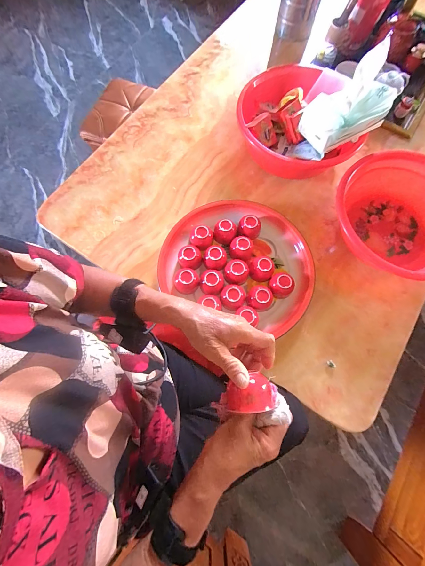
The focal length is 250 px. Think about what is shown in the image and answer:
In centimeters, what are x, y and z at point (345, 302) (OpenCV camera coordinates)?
(30.2, 4.5, 57.8)

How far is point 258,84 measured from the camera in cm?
64.2

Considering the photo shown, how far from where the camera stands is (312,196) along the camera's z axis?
0.655 m

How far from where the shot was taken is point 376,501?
94.1 centimetres

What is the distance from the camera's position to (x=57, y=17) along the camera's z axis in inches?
74.72

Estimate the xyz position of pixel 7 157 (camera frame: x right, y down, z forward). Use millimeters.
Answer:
(-1152, -706, 1433)

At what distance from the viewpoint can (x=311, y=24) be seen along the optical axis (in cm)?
80.7

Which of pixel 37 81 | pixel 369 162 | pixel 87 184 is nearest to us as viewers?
pixel 369 162

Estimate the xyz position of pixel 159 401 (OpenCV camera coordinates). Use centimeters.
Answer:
(-8.2, 18.1, 39.1)

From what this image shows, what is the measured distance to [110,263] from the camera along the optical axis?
0.590m

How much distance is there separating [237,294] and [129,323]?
249 millimetres

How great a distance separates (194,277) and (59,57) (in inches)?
85.99

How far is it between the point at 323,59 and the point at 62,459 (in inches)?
40.05

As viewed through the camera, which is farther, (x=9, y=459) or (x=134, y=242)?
(x=134, y=242)

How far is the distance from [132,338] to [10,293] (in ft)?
0.549

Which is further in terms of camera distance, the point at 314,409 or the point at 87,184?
the point at 87,184

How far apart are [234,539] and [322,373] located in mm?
766

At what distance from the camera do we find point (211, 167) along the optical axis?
2.214ft

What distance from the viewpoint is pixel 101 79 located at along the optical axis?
1.642m

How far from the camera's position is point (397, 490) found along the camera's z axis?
840 millimetres

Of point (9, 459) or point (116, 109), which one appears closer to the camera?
point (9, 459)

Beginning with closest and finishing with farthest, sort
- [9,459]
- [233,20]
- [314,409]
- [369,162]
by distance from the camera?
[9,459]
[314,409]
[369,162]
[233,20]

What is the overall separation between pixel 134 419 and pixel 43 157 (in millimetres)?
1668
